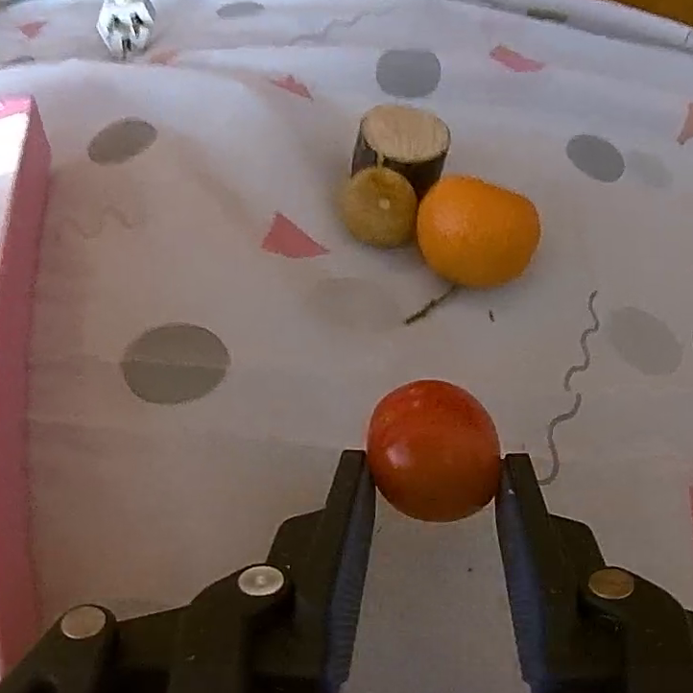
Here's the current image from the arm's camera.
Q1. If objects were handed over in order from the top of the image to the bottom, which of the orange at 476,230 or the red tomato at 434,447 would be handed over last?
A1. the red tomato

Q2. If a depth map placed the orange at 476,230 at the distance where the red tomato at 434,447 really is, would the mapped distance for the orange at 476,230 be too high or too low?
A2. too low

